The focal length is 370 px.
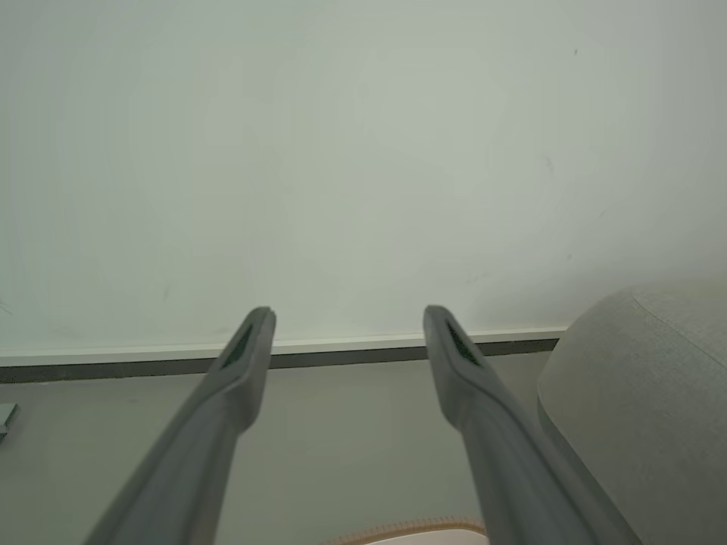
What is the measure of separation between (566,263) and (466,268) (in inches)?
8.81

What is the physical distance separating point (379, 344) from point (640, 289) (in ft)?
1.42

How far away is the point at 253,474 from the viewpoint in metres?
0.54

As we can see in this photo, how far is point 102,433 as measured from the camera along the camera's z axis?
1.825 feet

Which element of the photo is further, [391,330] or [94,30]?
[391,330]

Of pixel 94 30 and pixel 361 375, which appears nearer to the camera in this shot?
pixel 94 30

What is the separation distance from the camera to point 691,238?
0.81m

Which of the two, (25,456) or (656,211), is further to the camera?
(656,211)

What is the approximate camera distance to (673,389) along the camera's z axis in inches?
16.30

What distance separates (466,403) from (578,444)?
0.57m

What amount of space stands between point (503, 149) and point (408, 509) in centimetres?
57.7

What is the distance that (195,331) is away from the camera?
646 mm

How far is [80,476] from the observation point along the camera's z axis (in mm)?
494

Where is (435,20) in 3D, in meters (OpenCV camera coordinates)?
(0.093, -0.329, 0.492)

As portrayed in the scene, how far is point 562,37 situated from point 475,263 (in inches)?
14.48

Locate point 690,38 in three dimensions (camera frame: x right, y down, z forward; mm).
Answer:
(506, -362, 581)

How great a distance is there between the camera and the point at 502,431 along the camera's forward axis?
0.225 feet

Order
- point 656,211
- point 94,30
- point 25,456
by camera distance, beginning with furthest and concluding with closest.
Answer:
1. point 656,211
2. point 25,456
3. point 94,30

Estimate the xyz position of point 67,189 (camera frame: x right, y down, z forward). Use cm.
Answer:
(-40.8, -11.6, 48.1)

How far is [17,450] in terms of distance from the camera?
50.6 cm

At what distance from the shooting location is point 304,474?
555mm

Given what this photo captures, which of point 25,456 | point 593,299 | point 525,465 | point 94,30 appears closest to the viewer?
point 525,465

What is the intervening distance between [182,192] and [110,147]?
105 mm
